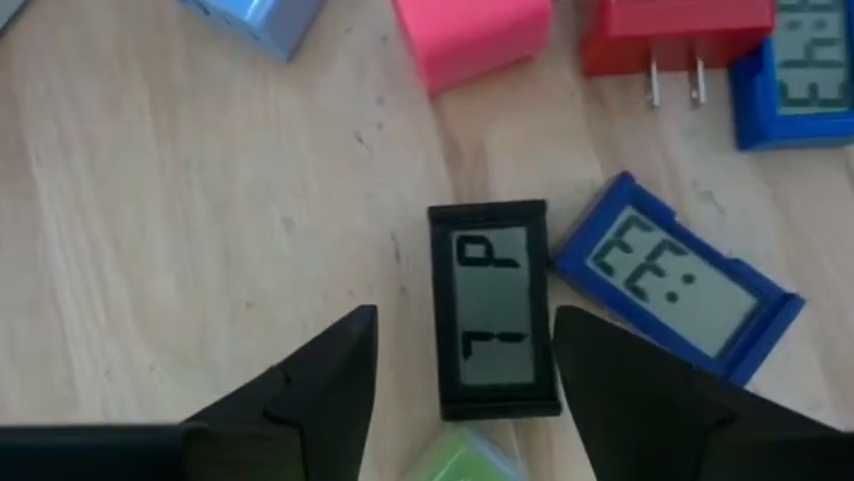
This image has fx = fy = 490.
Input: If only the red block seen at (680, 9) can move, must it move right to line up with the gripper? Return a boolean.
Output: False
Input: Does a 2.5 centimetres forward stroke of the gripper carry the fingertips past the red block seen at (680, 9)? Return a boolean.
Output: False
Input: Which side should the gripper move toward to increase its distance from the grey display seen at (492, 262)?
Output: Left
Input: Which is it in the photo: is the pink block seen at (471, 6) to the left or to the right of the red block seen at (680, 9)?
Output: Left
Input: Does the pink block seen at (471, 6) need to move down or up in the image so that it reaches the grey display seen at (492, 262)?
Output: Down
